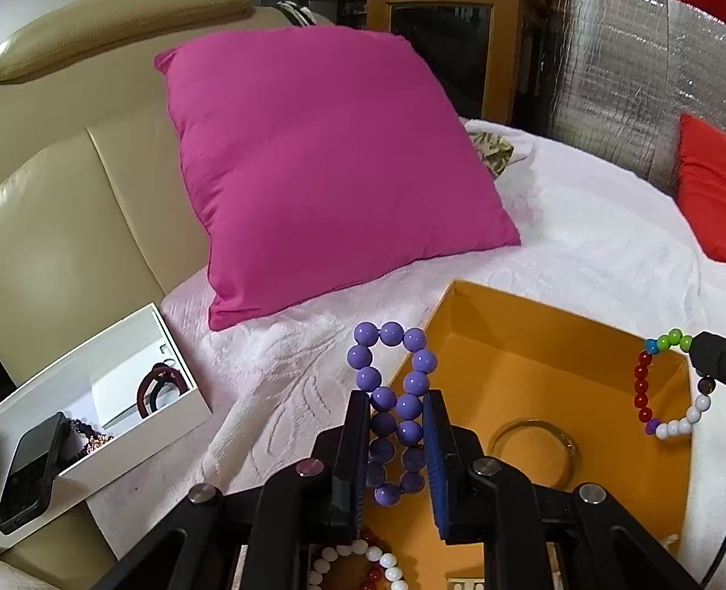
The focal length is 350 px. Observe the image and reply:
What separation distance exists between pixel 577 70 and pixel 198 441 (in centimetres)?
110.7

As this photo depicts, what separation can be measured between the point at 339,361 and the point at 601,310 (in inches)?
11.12

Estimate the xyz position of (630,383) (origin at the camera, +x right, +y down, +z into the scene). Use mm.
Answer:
(215, 70, 217)

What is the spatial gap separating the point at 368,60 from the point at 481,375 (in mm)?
367

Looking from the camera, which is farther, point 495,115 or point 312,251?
point 495,115

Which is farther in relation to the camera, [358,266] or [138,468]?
[358,266]

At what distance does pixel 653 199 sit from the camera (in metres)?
0.448

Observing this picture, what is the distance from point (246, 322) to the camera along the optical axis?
335 mm

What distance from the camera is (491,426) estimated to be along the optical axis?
22.5 centimetres

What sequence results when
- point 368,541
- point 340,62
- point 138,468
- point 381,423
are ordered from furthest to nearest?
point 340,62
point 138,468
point 368,541
point 381,423

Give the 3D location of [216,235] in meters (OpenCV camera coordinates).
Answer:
(-0.136, -0.055, 0.303)

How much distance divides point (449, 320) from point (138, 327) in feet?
0.987

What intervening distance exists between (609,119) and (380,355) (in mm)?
939

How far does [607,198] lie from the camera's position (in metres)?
0.449

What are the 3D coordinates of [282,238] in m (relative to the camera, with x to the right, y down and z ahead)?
(-0.071, -0.050, 0.302)

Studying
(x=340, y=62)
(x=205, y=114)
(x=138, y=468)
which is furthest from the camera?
(x=340, y=62)

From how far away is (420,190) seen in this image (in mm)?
356

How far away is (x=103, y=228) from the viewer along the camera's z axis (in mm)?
298

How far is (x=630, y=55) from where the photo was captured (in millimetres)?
545

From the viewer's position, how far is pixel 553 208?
1.590 feet

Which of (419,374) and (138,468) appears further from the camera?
(138,468)

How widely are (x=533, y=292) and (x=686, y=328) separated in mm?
217

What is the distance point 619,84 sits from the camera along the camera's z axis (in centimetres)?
61.9
